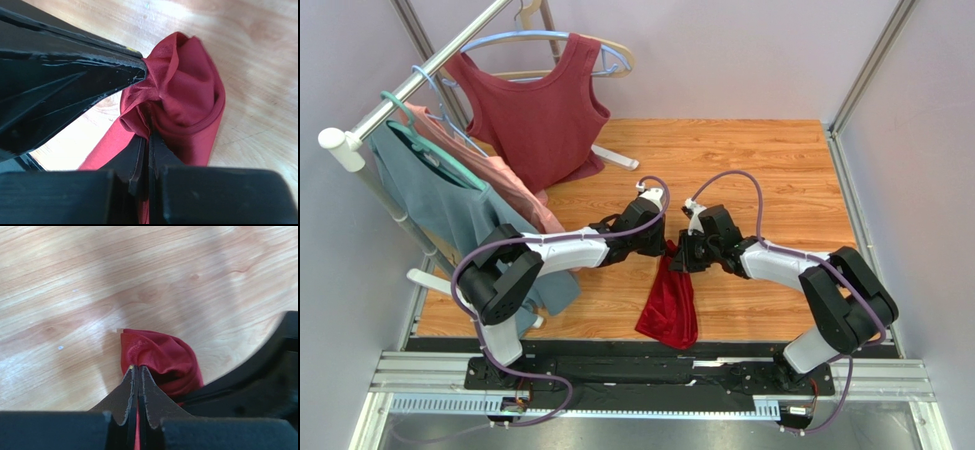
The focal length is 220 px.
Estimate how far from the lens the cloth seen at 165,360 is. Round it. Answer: around 6 inches
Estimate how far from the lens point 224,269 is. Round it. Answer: around 9 inches
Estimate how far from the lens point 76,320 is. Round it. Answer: around 7 inches
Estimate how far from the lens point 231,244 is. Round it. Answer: around 9 inches
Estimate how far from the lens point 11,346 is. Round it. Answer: around 6 inches
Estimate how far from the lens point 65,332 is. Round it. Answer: around 7 inches
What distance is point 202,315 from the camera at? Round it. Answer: around 9 inches
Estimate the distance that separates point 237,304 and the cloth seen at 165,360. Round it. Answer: around 5 inches
